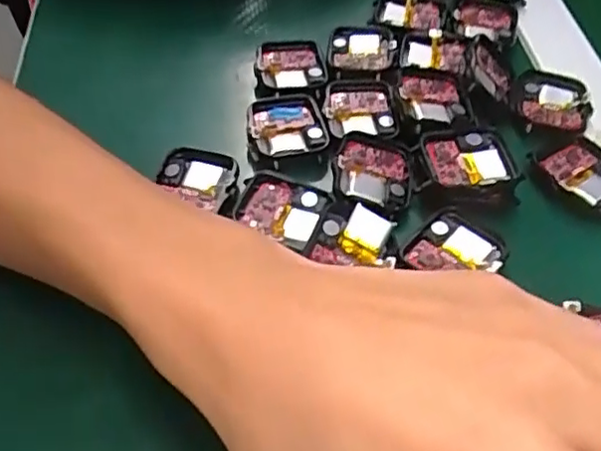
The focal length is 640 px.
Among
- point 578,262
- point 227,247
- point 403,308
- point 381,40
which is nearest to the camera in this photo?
point 403,308

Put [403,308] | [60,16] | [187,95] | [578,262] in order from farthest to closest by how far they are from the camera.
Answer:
[187,95]
[60,16]
[578,262]
[403,308]

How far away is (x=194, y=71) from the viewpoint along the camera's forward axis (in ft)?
1.911

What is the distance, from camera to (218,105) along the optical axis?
0.644 m

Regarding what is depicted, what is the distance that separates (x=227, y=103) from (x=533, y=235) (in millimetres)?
440

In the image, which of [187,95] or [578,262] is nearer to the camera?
[578,262]

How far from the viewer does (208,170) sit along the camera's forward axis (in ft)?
1.001

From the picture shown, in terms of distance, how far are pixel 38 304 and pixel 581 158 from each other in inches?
10.14

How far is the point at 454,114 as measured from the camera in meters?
0.322

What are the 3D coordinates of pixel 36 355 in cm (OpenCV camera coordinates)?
(-10.4, 5.1, 25.1)

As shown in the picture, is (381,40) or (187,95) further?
(187,95)

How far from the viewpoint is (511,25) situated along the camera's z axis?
0.381 m

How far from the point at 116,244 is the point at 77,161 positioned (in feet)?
0.188

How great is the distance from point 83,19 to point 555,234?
0.350 m

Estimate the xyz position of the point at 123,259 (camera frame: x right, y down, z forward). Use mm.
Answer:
(-54, 11, 198)

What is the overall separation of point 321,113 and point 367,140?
0.028m

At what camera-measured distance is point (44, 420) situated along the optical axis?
0.241 m

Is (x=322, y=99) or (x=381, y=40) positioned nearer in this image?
(x=322, y=99)

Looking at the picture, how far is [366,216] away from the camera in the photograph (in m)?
0.275

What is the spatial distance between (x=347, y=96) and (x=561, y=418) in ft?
0.726

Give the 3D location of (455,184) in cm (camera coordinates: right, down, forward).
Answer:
(7.0, -1.9, 29.1)

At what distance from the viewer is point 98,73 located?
22.88 inches

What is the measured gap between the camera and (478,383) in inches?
6.09
